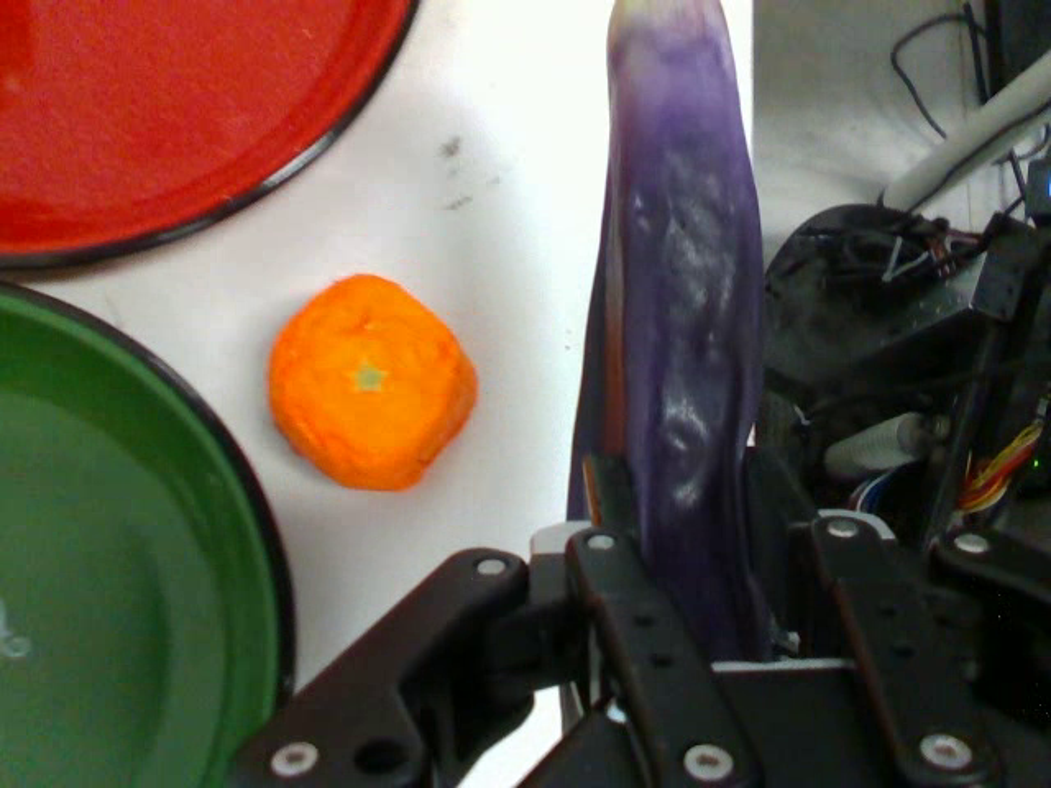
Q: If I drew a straight line from the green plate at pixel (99, 577) to the long purple eggplant at pixel (683, 329), how long would it be?
A: Around 199 mm.
Q: With the gripper opened to 100 mm, will the small orange fit between the fingers?
A: Yes.
